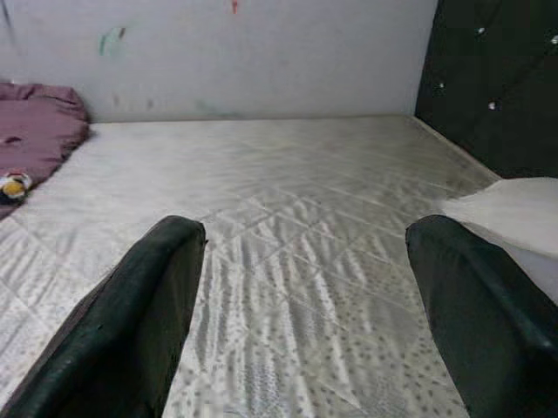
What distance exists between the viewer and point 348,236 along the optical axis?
0.730m

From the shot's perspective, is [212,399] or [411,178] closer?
[212,399]

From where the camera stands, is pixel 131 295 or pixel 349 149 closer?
pixel 131 295

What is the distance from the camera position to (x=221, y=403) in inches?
17.21

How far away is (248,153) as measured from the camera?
41.94 inches

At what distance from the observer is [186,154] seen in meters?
1.054

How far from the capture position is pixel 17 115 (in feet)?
3.623

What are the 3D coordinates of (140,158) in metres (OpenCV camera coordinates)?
(-0.405, -0.135, 1.029)

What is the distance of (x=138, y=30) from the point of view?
1170 millimetres

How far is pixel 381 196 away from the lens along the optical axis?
0.870 meters

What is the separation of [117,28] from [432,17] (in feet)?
3.479

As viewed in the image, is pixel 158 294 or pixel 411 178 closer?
pixel 158 294

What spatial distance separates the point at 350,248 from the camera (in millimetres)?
695

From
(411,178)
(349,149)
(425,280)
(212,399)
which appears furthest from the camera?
(349,149)

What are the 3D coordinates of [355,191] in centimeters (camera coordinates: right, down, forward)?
(18.8, -3.6, 88.8)

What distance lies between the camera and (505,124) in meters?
0.928

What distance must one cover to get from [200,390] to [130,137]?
94.5 cm

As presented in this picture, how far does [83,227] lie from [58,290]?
0.182 metres

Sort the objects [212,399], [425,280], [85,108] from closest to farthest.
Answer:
[425,280]
[212,399]
[85,108]

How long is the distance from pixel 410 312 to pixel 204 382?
328mm

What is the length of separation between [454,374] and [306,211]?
72.7 centimetres

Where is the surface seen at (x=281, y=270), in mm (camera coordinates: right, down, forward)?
(2, 117, 640)

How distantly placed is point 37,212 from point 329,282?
0.665 metres
